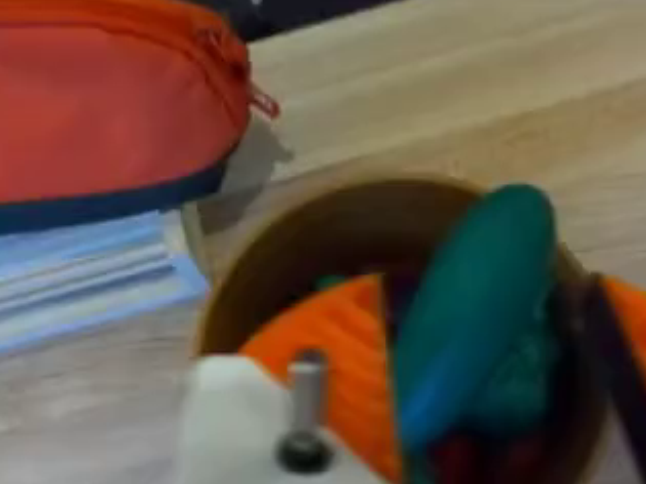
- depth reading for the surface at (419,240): 0.30 m.
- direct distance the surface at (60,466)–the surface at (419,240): 0.20 m.
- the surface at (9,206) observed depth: 0.30 m.
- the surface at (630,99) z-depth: 0.39 m.
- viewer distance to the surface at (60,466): 0.34 m.
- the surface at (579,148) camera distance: 0.38 m.
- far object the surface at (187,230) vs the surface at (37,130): The surface at (187,230).
